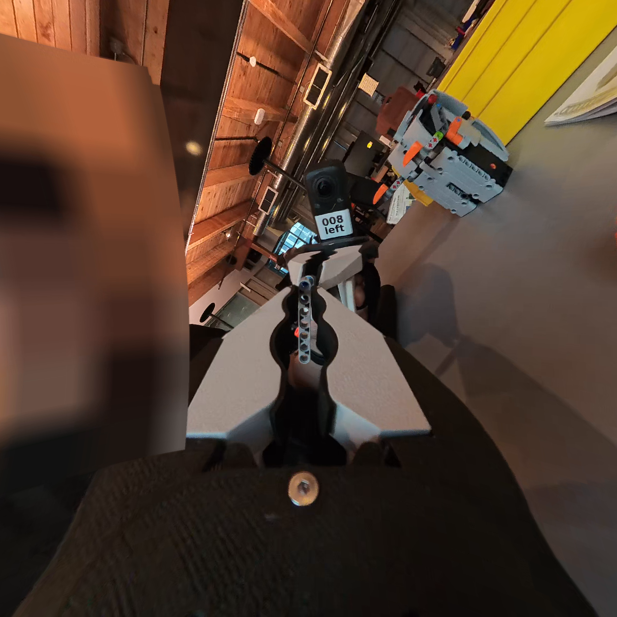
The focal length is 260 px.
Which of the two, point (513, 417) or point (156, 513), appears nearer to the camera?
point (156, 513)

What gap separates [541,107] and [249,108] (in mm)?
5281

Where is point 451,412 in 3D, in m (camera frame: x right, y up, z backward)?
(0.038, -0.027, -0.068)

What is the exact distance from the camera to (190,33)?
224.6 cm

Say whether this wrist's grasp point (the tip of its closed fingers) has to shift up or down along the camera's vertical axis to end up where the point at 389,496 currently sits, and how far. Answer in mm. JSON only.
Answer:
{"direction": "down", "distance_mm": 49}

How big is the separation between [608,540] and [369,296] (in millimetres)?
218

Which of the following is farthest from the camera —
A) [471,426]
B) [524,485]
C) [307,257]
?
[307,257]

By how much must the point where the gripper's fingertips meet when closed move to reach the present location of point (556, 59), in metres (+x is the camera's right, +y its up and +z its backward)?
(0.254, 0.240, -0.110)

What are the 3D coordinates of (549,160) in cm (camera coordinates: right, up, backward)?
(20.3, 12.4, -21.8)

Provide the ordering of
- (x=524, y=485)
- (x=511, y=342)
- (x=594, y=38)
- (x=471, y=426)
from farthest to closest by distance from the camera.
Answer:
(x=594, y=38), (x=511, y=342), (x=524, y=485), (x=471, y=426)

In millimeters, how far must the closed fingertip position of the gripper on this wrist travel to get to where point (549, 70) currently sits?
364

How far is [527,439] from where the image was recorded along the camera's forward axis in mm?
113

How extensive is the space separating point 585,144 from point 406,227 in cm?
33.8

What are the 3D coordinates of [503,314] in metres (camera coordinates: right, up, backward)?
(0.125, -0.004, -0.167)

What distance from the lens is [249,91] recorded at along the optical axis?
4613 mm

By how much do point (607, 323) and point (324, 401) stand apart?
13.1cm

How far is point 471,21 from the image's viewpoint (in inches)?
160.91

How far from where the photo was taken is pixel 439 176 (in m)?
0.280

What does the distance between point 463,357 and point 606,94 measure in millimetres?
216

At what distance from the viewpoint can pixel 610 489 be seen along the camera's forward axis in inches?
3.29

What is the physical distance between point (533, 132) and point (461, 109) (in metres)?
0.082

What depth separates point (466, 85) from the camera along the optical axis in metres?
0.289

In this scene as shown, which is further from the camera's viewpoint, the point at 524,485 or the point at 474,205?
the point at 474,205

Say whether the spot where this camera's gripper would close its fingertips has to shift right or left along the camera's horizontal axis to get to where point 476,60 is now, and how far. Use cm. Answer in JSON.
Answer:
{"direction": "right", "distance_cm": 18.0}

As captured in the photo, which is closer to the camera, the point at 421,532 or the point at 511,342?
the point at 421,532

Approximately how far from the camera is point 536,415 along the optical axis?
0.378ft

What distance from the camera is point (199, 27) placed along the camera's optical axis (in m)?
2.210
